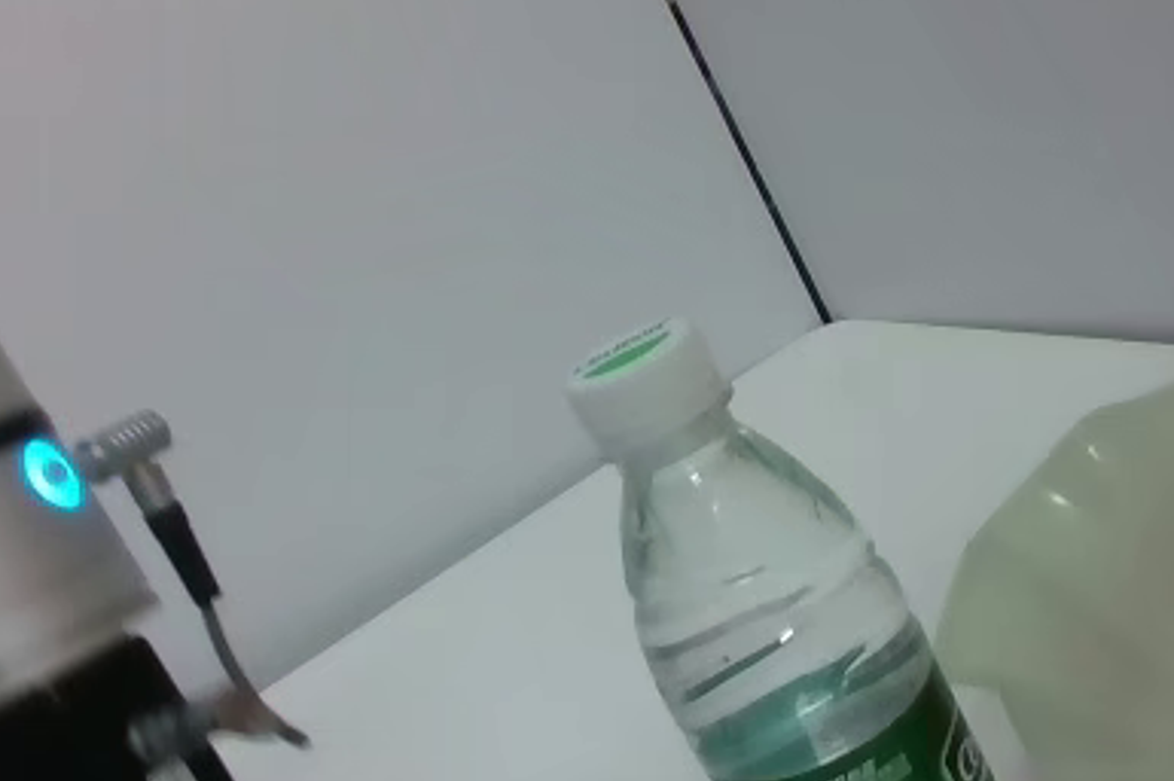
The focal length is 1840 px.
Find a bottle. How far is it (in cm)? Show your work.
Location: (785, 648)
Opposite edges: (692, 743), (913, 620)
Span in pixels = √((913 - 692)² + (743 - 620)²) = 253 px
True span ≈ 5.7 cm
Depth = focal length × true span / span in pixels = 1840 × 5.7 / 253 = 41.5 cm
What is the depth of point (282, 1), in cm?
84.6
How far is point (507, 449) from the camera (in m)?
0.92
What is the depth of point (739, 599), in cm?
40.0
